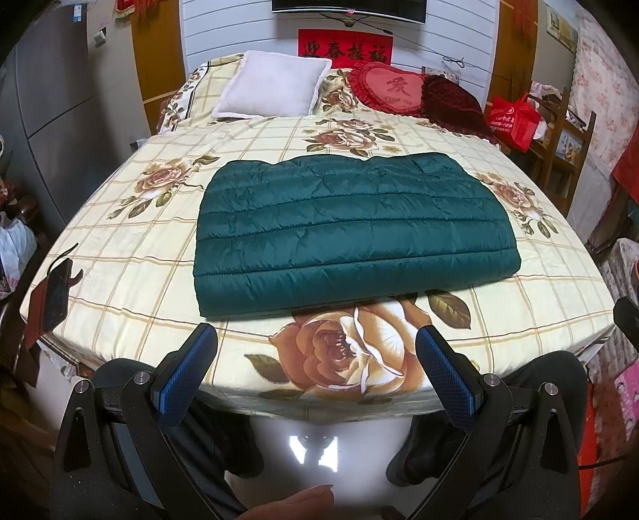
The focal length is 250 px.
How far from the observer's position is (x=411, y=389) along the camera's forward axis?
0.219 meters

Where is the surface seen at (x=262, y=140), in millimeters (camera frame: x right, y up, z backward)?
(-154, 348, -630)

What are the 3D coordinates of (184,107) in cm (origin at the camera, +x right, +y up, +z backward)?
(-58.6, 68.6, -81.9)

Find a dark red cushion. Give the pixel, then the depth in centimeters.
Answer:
(451, 97), 96.8 centimeters

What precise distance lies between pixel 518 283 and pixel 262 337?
1.279ft

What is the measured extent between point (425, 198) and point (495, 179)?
481mm

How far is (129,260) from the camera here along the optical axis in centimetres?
32.7

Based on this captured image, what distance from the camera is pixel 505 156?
0.706 m

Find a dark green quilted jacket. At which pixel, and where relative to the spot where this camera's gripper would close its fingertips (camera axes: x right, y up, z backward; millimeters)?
(352, 232), offset (36, 65, -116)

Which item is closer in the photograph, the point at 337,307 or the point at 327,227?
the point at 327,227

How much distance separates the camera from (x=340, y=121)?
0.755 metres

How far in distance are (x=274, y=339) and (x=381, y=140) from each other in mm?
628

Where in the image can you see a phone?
(56, 296)

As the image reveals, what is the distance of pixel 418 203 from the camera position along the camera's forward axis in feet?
0.899

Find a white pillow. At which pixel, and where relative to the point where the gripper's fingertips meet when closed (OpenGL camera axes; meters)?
(275,86), offset (-0.159, 0.719, -0.640)

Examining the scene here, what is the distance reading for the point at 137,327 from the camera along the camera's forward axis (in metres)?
0.249

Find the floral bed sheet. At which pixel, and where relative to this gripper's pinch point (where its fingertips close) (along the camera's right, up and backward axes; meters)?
(160,288), offset (-0.218, -0.001, -0.163)

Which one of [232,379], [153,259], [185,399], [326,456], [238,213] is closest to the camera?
[185,399]

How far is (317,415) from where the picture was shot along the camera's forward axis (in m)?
0.269

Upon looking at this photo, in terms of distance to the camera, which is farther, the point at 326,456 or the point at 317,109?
the point at 317,109

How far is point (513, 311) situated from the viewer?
0.268 meters

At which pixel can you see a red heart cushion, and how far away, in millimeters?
(389,88), 958 millimeters

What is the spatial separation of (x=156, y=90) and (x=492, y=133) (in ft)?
6.247
